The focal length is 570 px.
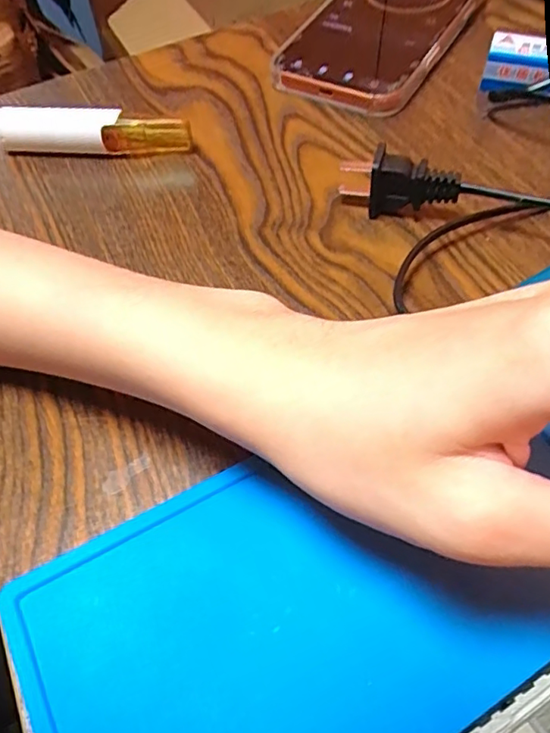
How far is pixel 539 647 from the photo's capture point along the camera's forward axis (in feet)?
0.53

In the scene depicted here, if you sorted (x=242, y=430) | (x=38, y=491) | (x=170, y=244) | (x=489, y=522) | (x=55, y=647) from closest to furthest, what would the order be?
(x=489, y=522), (x=242, y=430), (x=55, y=647), (x=38, y=491), (x=170, y=244)

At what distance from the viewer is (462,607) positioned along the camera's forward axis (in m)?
0.17

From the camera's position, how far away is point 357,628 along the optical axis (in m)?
0.17

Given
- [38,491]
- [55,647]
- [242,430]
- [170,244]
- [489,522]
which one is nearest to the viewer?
[489,522]

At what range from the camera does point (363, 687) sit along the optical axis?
16.0 centimetres

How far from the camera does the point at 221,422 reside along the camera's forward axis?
0.15m

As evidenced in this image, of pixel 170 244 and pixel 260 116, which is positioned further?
pixel 260 116

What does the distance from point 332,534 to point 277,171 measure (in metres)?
0.19

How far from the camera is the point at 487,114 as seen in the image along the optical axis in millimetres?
312

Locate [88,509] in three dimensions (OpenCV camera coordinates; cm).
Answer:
(-6.5, 5.0, 19.5)

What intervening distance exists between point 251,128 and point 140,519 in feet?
0.74

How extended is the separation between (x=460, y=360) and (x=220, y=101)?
0.904 feet

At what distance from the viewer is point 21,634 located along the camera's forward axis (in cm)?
17.1

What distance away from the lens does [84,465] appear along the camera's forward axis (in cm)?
20.5

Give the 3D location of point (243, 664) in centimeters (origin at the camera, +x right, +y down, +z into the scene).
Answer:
(-1.0, 9.0, 16.7)

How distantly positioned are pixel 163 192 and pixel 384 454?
21.7 cm

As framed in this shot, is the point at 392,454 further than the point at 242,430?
No

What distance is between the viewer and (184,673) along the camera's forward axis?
0.546 ft

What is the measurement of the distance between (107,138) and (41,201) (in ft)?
0.15

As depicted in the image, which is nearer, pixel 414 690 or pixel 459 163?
pixel 414 690

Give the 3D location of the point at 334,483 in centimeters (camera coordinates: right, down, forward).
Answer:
(1.4, 2.8, 13.3)

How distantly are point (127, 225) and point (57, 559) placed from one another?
162 mm
